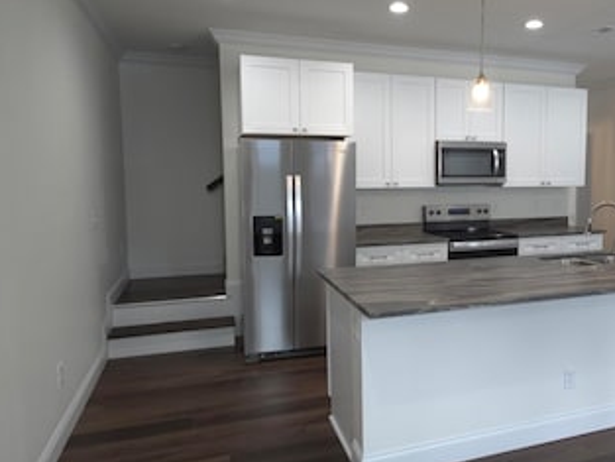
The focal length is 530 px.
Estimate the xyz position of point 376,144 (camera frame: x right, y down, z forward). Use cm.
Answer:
(65, -78, 474)

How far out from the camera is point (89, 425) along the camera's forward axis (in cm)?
333

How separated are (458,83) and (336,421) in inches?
129

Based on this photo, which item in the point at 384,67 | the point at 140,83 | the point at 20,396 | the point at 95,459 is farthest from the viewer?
the point at 140,83

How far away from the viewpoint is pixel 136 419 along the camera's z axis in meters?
3.37

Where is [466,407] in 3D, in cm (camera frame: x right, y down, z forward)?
(82, 90, 259)

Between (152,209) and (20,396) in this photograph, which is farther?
(152,209)

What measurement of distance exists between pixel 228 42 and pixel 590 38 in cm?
306

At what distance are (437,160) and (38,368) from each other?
346 cm

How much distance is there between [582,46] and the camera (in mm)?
4423

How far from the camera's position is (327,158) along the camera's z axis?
14.0 ft

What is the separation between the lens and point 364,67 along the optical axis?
4.88 m

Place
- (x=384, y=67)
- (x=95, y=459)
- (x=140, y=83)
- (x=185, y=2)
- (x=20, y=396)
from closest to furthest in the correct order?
(x=20, y=396) < (x=95, y=459) < (x=185, y=2) < (x=384, y=67) < (x=140, y=83)

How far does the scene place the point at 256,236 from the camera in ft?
14.1

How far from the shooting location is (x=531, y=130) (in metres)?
4.99

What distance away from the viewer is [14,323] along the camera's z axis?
2.46 m

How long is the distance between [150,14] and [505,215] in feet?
12.3

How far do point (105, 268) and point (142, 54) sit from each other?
92.1 inches

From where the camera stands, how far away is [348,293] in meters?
2.48

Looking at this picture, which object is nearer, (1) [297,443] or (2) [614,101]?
(1) [297,443]

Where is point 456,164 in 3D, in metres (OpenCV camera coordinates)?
(1.43, -0.64, 4.84)

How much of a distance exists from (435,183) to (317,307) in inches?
63.8

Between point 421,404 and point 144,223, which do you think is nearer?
point 421,404
